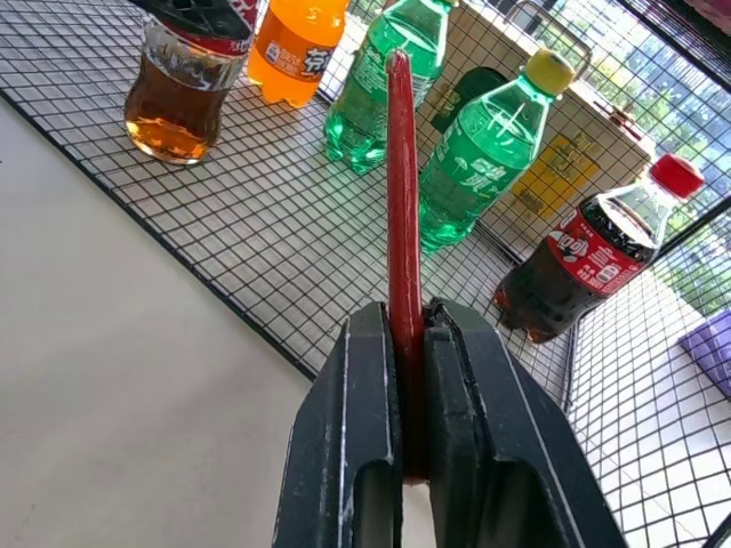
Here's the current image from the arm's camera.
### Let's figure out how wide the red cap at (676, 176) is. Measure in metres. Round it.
0.03 m wide.

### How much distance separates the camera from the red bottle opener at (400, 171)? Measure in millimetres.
Depth: 95 mm.

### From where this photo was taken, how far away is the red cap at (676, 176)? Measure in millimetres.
Roughly 277 mm.

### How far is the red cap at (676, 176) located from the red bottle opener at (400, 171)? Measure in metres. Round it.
Estimated: 0.26 m.

